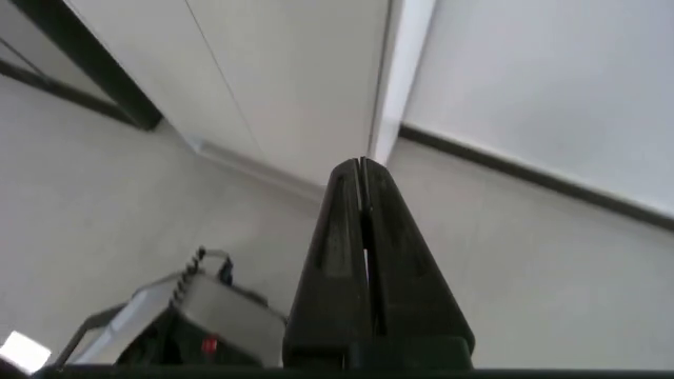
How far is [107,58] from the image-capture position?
940 mm

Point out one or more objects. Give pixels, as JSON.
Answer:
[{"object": "floor", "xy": [548, 275]}]

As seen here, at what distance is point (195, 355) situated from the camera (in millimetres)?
722
